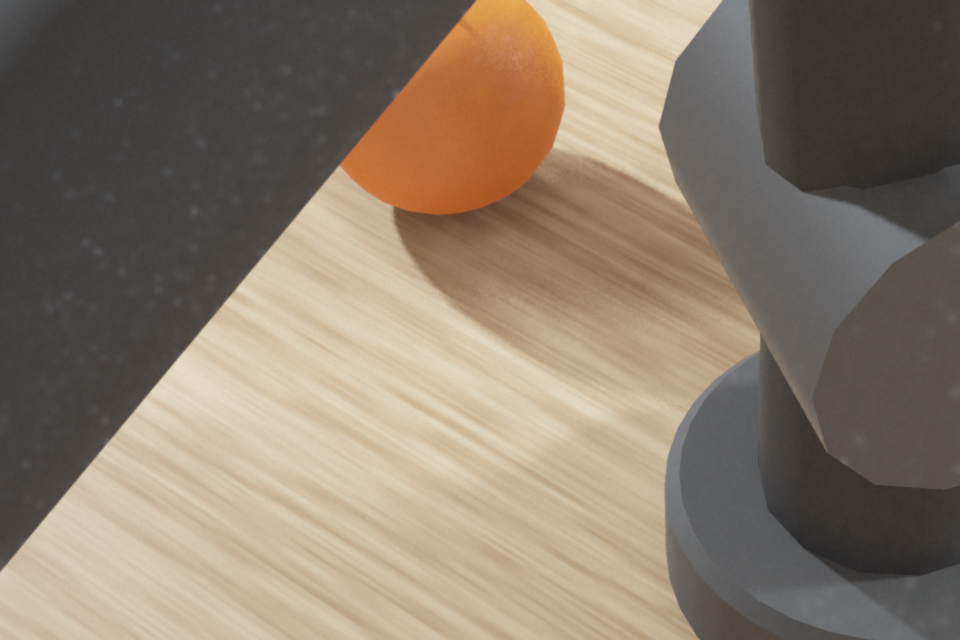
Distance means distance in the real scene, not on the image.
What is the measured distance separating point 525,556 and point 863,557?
105 mm

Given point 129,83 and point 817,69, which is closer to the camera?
point 129,83

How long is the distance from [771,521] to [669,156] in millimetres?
103

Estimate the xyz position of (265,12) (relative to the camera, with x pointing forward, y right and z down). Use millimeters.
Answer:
(436, -35, -50)

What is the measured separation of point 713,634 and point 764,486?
1.63 inches

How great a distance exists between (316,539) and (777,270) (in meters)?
0.197

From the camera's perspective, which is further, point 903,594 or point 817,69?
point 903,594

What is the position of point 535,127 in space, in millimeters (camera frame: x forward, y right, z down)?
(818, 17, -59)

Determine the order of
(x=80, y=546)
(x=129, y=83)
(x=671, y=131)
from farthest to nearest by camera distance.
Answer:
(x=80, y=546), (x=671, y=131), (x=129, y=83)

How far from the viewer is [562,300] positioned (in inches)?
32.39

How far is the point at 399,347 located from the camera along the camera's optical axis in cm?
81.3

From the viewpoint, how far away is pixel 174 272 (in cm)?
44.5

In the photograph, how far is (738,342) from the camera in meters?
0.805

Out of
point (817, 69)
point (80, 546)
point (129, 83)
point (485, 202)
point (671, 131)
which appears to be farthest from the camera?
point (485, 202)

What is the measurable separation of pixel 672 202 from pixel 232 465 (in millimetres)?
169

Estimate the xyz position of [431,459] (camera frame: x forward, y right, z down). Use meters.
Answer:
(0.780, -0.014, 0.040)

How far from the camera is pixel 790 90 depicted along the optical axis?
595mm

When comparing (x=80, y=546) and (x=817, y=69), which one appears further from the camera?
(x=80, y=546)

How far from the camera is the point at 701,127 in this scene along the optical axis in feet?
2.140

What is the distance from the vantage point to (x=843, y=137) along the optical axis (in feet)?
1.946

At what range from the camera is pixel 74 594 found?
0.752 m

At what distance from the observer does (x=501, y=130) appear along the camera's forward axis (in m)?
0.810

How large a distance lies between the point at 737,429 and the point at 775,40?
0.170 meters
